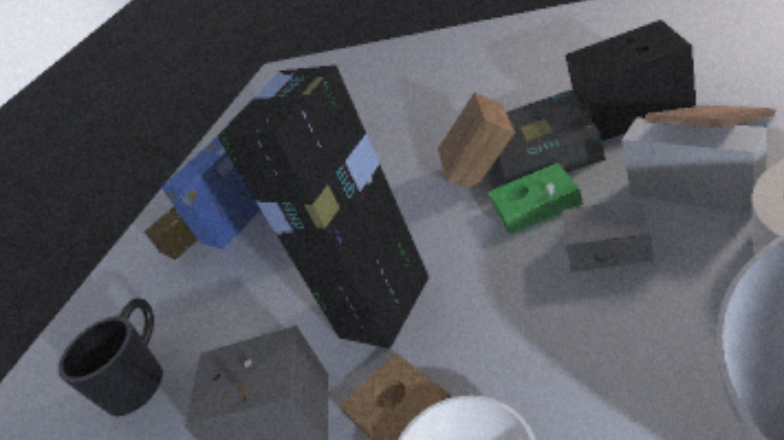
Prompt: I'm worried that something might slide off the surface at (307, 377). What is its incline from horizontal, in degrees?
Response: 90

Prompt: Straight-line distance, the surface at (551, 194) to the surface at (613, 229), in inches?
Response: 3

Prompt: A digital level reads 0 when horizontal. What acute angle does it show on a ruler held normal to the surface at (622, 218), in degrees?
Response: 90

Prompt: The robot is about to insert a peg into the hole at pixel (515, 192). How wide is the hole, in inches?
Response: 1

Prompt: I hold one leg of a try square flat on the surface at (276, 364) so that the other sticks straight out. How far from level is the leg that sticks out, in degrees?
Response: 90

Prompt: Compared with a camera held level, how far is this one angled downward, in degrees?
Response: 37

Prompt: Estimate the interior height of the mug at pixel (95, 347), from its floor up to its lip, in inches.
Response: 2

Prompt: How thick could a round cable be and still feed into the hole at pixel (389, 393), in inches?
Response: 1

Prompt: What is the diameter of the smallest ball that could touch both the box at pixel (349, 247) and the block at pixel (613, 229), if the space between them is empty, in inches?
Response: 5

